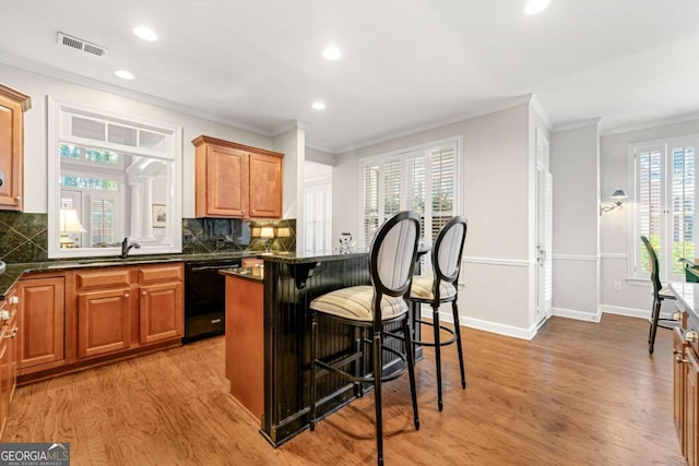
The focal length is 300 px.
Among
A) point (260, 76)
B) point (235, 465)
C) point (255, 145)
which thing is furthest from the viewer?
point (255, 145)

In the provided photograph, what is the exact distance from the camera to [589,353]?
122 inches

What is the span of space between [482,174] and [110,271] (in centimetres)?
418

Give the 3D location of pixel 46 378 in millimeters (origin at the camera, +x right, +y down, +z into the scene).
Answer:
(-2518, 1207, 2531)

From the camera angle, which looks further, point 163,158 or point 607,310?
point 607,310

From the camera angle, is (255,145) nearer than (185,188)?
No

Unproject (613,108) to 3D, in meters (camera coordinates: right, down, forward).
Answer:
(3.34, -1.57, 3.85)

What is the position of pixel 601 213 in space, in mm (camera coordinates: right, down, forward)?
(3835, -299, 4641)

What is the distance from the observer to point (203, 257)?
364 centimetres

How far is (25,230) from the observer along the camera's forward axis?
9.27ft

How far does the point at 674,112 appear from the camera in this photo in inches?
157

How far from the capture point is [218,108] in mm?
3879

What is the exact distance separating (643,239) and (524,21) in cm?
265

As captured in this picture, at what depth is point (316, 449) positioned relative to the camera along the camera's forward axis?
5.67 feet

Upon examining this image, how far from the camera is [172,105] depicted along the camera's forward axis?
3.71 meters

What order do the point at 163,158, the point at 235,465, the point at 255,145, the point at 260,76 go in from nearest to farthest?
the point at 235,465
the point at 260,76
the point at 163,158
the point at 255,145

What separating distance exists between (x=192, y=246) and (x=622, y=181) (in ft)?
20.3

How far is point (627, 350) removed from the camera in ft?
10.4

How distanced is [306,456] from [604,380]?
8.22 ft

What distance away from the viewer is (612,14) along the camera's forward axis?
7.12 ft

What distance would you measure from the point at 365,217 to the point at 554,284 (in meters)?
3.08

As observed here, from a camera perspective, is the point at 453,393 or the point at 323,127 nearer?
the point at 453,393

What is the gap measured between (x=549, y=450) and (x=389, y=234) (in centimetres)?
153
